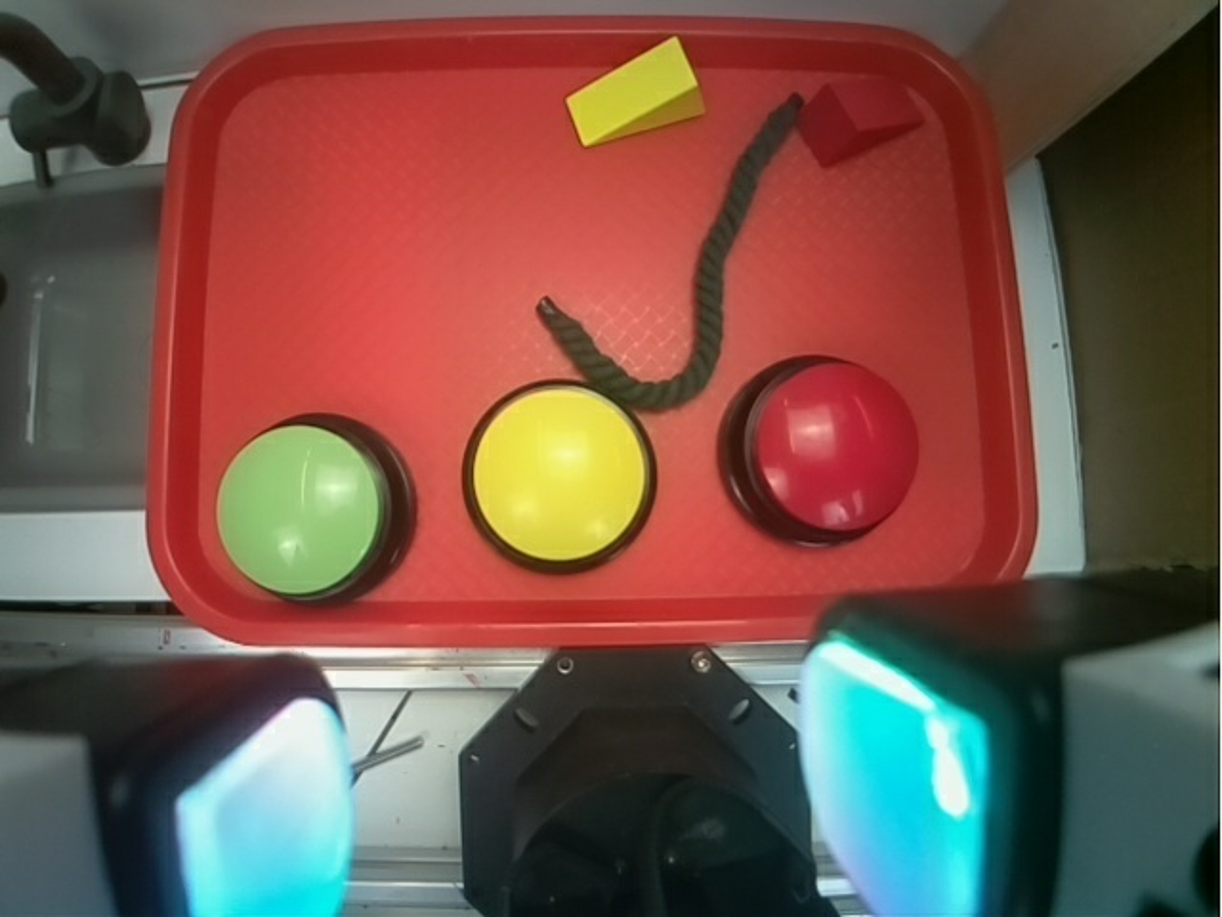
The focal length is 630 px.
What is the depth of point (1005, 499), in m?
0.290
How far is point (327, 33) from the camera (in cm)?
29.9
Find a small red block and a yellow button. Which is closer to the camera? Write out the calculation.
Small red block: pixel (854, 123), depth ~ 29.1 cm
Yellow button: pixel (560, 472), depth ~ 25.9 cm
Compare the depths: 25.9 < 29.1
Closer: yellow button
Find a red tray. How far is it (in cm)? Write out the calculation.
Location: (573, 211)
Opposite edges: (157, 334), (1020, 334)
Size in pixels = 1020 - 157 = 863 px
Actual size ~ 41.2 cm
Distance = focal length * actual size / size in pixels = 630 * 41.2 / 863 = 30.1 cm
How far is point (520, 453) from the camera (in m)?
0.261
